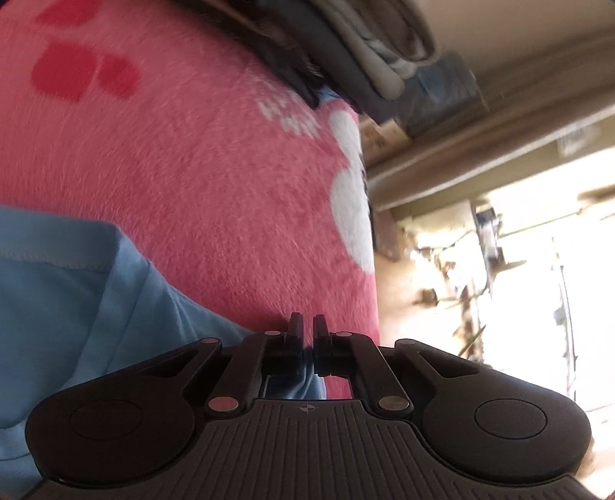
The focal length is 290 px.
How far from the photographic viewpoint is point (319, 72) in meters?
0.220

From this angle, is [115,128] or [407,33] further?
[407,33]

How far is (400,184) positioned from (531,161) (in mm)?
739

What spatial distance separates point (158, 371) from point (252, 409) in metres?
0.033

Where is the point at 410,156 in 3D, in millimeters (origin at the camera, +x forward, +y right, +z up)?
(1166, 449, 424)

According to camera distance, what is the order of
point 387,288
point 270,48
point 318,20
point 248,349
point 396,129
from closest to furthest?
1. point 248,349
2. point 318,20
3. point 270,48
4. point 396,129
5. point 387,288

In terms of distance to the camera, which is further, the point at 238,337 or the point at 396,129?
the point at 396,129

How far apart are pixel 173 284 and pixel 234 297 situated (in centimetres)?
3.0

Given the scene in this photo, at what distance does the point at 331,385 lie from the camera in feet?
0.477

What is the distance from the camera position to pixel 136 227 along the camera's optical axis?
10.0cm

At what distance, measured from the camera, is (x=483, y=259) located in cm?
132.9

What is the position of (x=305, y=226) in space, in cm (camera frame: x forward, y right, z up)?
(17.7, -0.2, 1.6)

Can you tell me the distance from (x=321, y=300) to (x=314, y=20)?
0.633ft

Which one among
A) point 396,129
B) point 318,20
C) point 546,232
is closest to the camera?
point 318,20

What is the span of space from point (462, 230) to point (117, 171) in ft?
5.983

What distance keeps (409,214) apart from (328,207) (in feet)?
4.915

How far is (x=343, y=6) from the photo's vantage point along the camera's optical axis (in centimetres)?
14.7

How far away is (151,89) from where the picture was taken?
11.7 cm

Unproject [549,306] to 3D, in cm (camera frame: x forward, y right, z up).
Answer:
(181.8, 208.4, -46.8)

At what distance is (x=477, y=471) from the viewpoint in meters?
0.036

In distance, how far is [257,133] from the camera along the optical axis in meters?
0.168

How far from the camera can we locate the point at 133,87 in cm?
10.9

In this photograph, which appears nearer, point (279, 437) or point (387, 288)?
point (279, 437)
